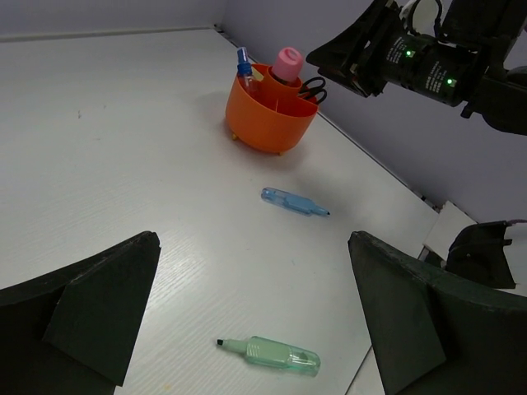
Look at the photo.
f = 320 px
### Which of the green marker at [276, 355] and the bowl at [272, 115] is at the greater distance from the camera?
the bowl

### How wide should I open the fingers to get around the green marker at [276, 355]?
approx. 2.7 centimetres

